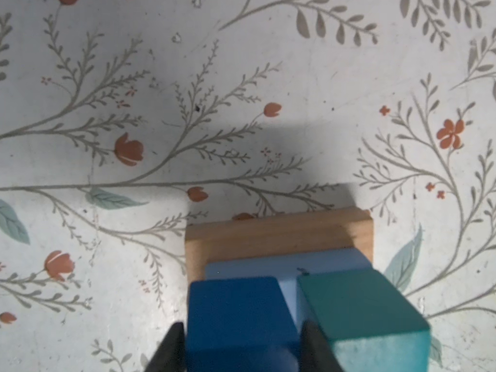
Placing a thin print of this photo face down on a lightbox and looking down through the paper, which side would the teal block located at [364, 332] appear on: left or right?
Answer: Left.
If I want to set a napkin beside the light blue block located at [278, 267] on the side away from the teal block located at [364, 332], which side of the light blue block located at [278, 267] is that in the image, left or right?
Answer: Left.
